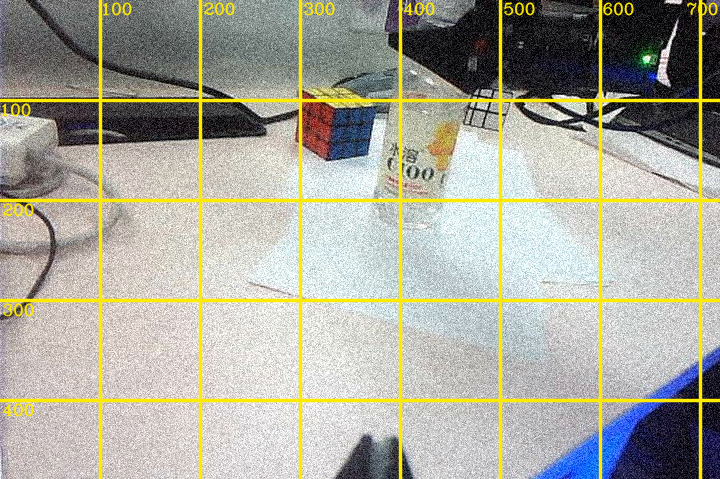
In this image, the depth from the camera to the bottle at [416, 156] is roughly 19.7 inches.
